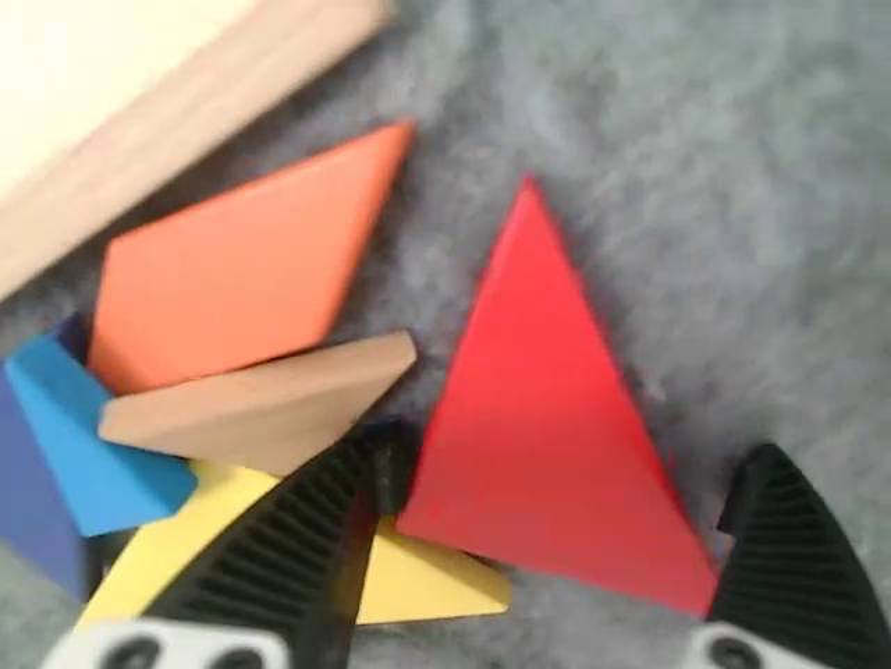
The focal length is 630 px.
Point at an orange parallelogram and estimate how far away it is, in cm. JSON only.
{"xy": [237, 272], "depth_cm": 9.2}
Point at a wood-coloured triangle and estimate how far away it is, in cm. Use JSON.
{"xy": [258, 404], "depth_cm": 10.0}
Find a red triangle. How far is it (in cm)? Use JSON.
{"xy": [543, 404], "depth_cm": 10.2}
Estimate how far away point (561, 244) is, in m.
0.09
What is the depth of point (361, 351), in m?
0.10
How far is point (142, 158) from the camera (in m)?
0.08
